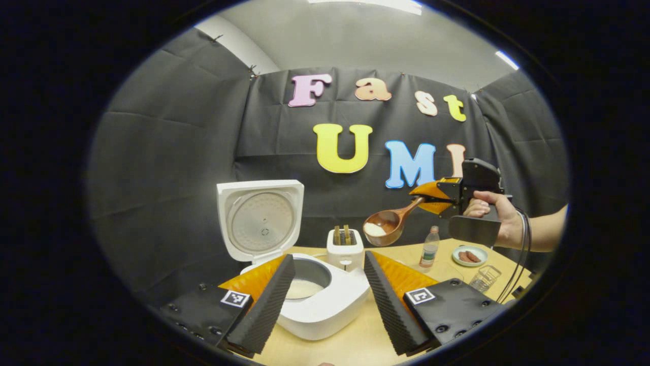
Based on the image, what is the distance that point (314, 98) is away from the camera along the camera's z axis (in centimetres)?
95.0

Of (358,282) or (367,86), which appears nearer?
(358,282)

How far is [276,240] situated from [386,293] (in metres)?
0.470

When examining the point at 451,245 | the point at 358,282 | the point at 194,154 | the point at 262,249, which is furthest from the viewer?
the point at 451,245

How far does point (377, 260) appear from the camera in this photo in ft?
0.410

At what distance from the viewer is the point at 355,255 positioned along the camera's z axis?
1.701ft

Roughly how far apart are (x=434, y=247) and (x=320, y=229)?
2.114 ft

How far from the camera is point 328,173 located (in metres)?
0.941

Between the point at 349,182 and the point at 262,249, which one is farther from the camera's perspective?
the point at 349,182

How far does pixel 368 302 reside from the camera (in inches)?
15.77

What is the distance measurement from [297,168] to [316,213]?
1.070 ft

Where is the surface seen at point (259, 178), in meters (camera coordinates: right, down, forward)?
(-0.411, -0.051, 0.937)

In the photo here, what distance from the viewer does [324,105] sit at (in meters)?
0.946

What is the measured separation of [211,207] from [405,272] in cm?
93.8

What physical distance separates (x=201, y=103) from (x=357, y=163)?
1.005 metres

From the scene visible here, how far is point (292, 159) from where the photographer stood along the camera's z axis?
37.12 inches

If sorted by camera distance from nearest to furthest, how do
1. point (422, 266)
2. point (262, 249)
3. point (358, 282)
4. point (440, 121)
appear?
point (358, 282), point (262, 249), point (422, 266), point (440, 121)

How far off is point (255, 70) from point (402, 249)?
6.151 feet

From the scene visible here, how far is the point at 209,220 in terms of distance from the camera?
0.701 metres

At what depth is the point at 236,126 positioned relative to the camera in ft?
2.922

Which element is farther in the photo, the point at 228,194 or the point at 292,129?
the point at 292,129

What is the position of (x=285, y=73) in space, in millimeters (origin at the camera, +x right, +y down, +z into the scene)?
(-314, -989, 946)

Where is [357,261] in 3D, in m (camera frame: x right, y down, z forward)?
(0.113, 0.308, 0.522)
